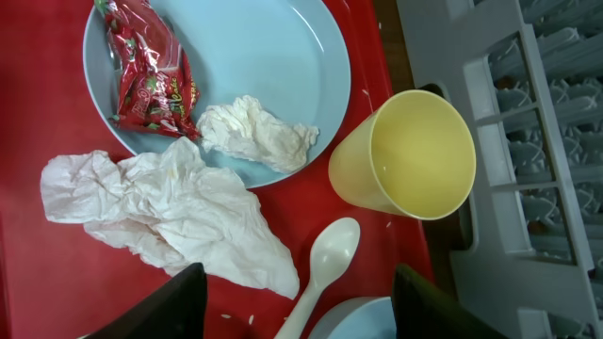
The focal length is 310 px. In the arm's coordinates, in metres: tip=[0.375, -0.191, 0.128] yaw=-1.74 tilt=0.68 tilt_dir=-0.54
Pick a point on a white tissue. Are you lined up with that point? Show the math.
White tissue: pixel (164, 206)
Going straight down, the gripper lands at: (257, 252)
Offset right in the image ≈ -0.053 m
Offset up in the image ≈ 0.026 m
Image right, in the arm's axes = (cos(yaw), sin(yaw)) = (cos(-1.74), sin(-1.74)) = (-0.168, -0.986)
Image up, in the arm's axes = (-sin(yaw), cos(yaw)) = (0.986, -0.168)
Move = offset right * image right + offset up * image up = -0.053 * (-0.168, -0.986) + 0.026 * (0.986, -0.168) = (0.035, 0.048) m
Goal = tip + move = (0.375, -0.191) + (0.035, 0.048) = (0.410, -0.143) m
Length of the move = sqrt(0.035^2 + 0.048^2) = 0.059 m
Lined up (within 0.02 m)? 0.059 >= 0.02, so no
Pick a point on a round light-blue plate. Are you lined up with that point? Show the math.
Round light-blue plate: pixel (265, 45)
Going straight down, the gripper lands at: (257, 252)
Offset right in the image ≈ 0.007 m
Offset up in the image ≈ 0.159 m
Image right, in the arm's axes = (cos(yaw), sin(yaw)) = (cos(-1.74), sin(-1.74)) = (-0.168, -0.986)
Image up, in the arm's axes = (-sin(yaw), cos(yaw)) = (0.986, -0.168)
Move = offset right * image right + offset up * image up = 0.007 * (-0.168, -0.986) + 0.159 * (0.986, -0.168) = (0.156, -0.034) m
Goal = tip + move = (0.375, -0.191) + (0.156, -0.034) = (0.531, -0.225) m
Length of the move = sqrt(0.156^2 + (-0.034)^2) = 0.160 m
Lined up (within 0.02 m)? 0.160 >= 0.02, so no
